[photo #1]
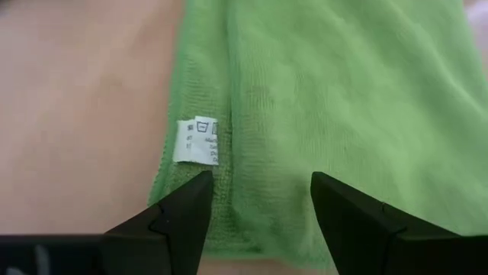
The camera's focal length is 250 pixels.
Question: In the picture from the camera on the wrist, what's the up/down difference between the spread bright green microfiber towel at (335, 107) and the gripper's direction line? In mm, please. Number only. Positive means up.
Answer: +25

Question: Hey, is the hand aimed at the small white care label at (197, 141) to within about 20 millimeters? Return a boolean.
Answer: False

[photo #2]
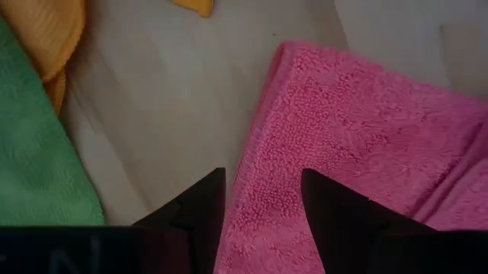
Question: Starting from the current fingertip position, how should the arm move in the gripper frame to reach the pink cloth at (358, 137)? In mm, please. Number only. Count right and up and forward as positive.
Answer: [+49, +13, +24]

